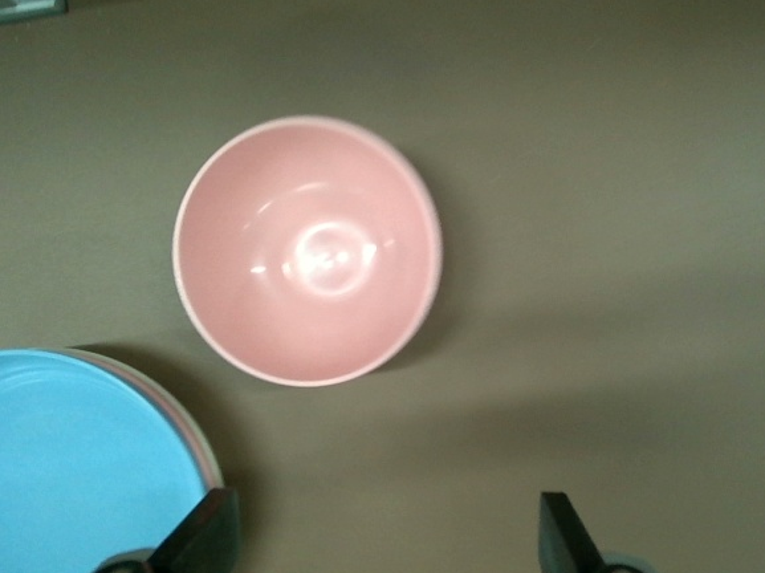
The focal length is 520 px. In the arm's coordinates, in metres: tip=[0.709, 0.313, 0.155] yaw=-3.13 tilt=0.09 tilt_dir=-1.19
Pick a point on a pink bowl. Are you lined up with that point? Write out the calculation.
Pink bowl: pixel (308, 242)
Going straight down, the gripper lands at: (416, 405)
Gap right in the image ~ -0.062 m
Gap up in the image ~ 0.101 m
Image right, in the arm's axes = (cos(yaw), sin(yaw)) = (cos(-3.13), sin(-3.13)) = (-1.000, -0.012)
Image up, in the arm's axes = (-sin(yaw), cos(yaw)) = (0.012, -1.000)
Move = gap right * image right + gap up * image up = -0.062 * (-1.000, -0.012) + 0.101 * (0.012, -1.000) = (0.063, -0.100) m
New position = tip + move = (0.709, 0.313) + (0.063, -0.100) = (0.772, 0.213) m
Length of the move = sqrt(0.063**2 + (-0.100)**2) = 0.118 m
Lined up (within 0.02 m)? 0.118 >= 0.02, so no
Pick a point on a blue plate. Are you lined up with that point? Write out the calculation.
Blue plate: pixel (101, 475)
Going straight down, the gripper lands at: (416, 405)
Gap right in the image ~ -0.199 m
Gap up in the image ~ -0.043 m
Image right, in the arm's axes = (cos(yaw), sin(yaw)) = (cos(-3.13), sin(-3.13)) = (-1.000, -0.012)
Image up, in the arm's axes = (-sin(yaw), cos(yaw)) = (0.012, -1.000)
Move = gap right * image right + gap up * image up = -0.199 * (-1.000, -0.012) + (-0.043) * (0.012, -1.000) = (0.198, 0.045) m
New position = tip + move = (0.709, 0.313) + (0.198, 0.045) = (0.907, 0.358) m
Length of the move = sqrt(0.198**2 + 0.045**2) = 0.203 m
Lined up (within 0.02 m)? 0.203 >= 0.02, so no
